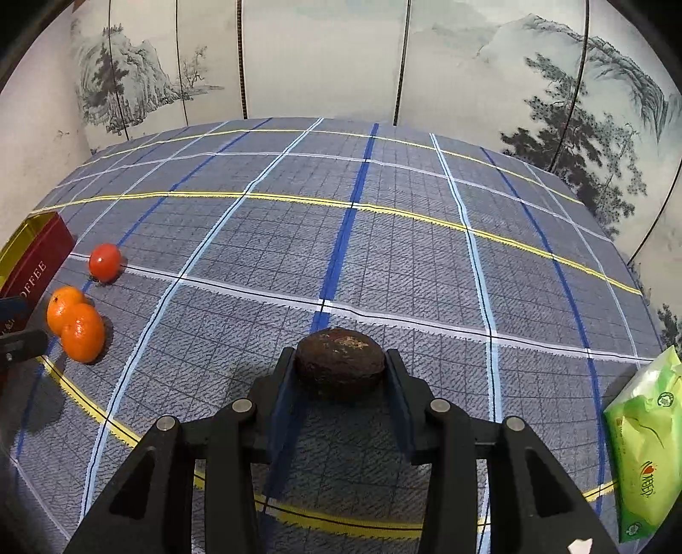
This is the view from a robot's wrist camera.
Report the depth value at the plaid tablecloth at column 384, row 256.
(a) 18 centimetres
(b) 12 centimetres
(c) 28 centimetres
(d) 7 centimetres
(a) 18 centimetres
what depth is the dark brown wrinkly fruit at column 339, row 359 at
(a) 10 centimetres
(b) 15 centimetres
(a) 10 centimetres
How far does the dark brown wrinkly fruit at column 339, row 359 sit from the plaid tablecloth at column 384, row 256?
(a) 10 centimetres
(b) 6 centimetres
(a) 10 centimetres
Need to know the nearer one: point column 351, row 388 or point column 362, row 76.
(a) point column 351, row 388
(b) point column 362, row 76
(a) point column 351, row 388
